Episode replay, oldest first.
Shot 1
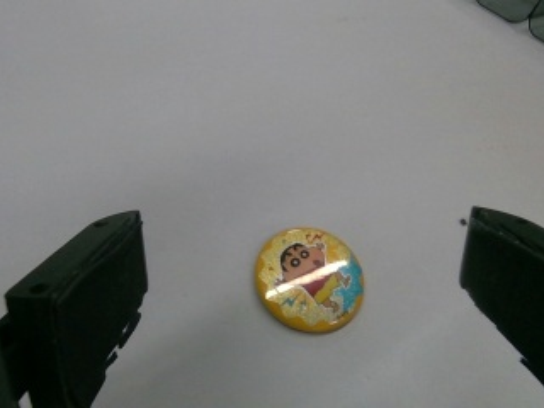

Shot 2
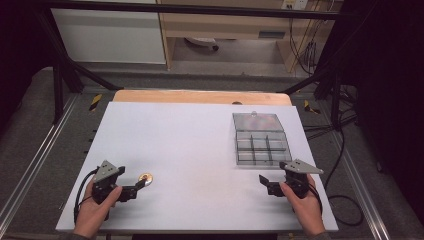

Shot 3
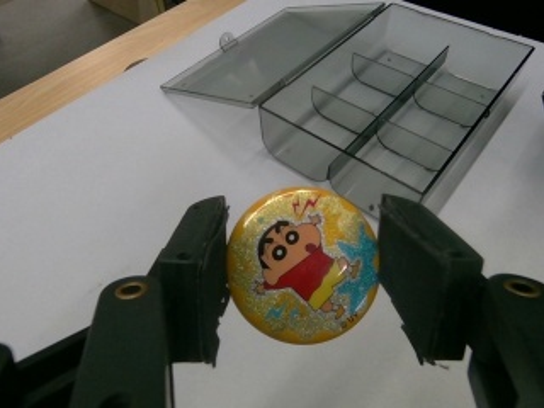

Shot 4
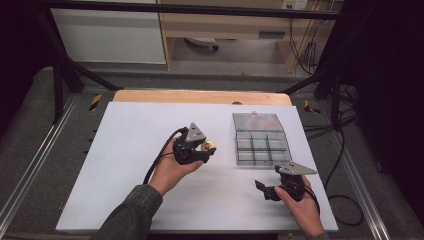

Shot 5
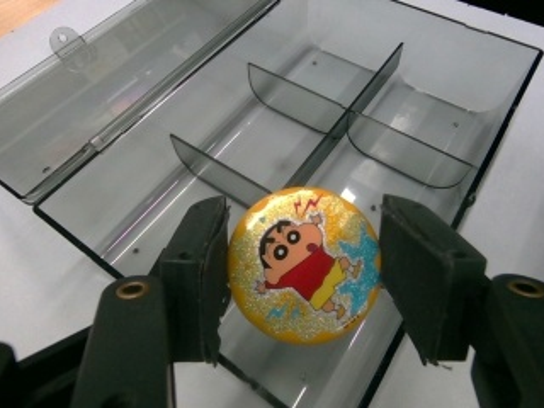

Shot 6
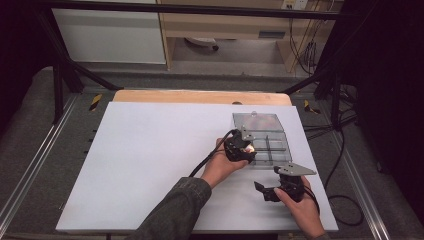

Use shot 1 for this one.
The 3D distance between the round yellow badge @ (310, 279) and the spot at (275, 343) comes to 0.028m.
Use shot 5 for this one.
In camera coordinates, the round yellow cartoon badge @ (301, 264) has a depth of 0.088m.
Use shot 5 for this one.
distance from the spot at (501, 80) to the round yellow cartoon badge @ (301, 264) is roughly 0.157m
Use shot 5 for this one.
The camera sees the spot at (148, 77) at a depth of 0.220m.
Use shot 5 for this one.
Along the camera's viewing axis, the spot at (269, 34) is 0.193m out.
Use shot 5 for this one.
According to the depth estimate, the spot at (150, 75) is 0.220m from the camera.
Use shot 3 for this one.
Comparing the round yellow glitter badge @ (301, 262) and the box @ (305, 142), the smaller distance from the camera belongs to the round yellow glitter badge.
